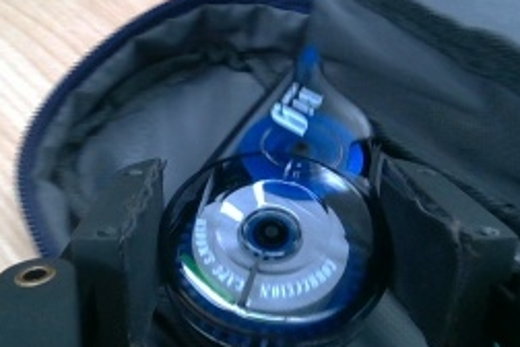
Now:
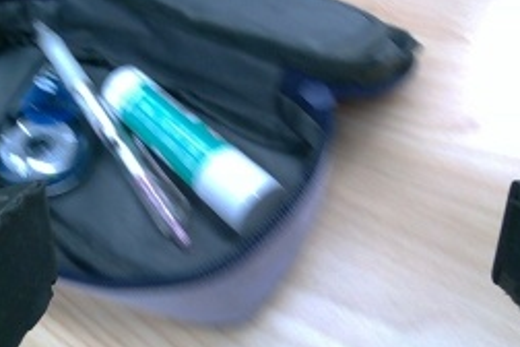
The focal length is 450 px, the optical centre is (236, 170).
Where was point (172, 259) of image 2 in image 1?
out of view
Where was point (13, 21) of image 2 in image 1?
[229, 31]
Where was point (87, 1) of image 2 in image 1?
[369, 26]
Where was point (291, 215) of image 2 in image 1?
out of view
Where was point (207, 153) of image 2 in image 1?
out of view
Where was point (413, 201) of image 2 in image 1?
out of view
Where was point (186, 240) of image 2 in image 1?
out of view
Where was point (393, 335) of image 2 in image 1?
out of view
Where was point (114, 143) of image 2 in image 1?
hidden
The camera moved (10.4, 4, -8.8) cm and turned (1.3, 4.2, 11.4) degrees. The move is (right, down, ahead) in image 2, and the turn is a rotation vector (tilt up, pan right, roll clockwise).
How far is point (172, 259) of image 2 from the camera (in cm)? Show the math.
Match in image 1: out of view, so can't triangulate
Depth ≈ 18.3 cm
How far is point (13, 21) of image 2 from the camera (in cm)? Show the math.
Match in image 1: (229, 31)
Lens distortion: small
Corrected for the turn = (229, 31) rotated by (-1.3, -4.2, -11.4) degrees = (170, 49)
Parallax in x = 170 − 13 = 157 px
Pixels from centre = 170 − 236 = -66 px
Depth = (focal length × move right − pixels from centre × move ahead) / parallax = (450 × 10.4 − (-66) × (-8.8)) / 157 = (4680 − 580.8) / 157 = 4099.2 / 157 = 26.1 cm
